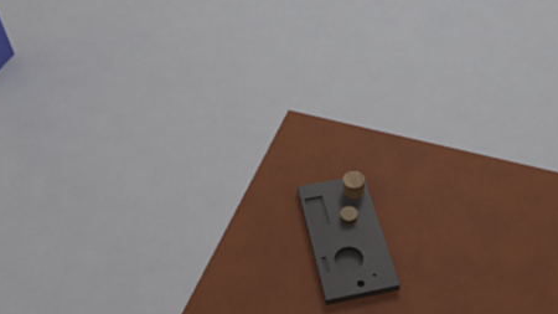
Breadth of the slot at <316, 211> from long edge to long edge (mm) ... 28 millimeters
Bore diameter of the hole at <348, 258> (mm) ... 42 millimeters
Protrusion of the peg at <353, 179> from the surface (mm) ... 27 millimeters
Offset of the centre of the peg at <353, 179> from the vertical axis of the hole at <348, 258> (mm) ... 126 millimeters
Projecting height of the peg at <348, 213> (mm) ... 10 millimeters
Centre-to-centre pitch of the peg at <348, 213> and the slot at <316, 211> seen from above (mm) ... 50 millimeters
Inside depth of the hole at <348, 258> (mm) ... 11 millimeters
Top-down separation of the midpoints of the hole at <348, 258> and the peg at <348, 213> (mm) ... 73 millimeters
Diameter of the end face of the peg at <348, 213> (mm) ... 26 millimeters
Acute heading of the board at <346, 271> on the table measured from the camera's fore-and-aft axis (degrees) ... 6 degrees
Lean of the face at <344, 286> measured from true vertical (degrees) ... 90 degrees
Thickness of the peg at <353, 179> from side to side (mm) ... 33 millimeters
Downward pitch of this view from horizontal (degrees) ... 48 degrees
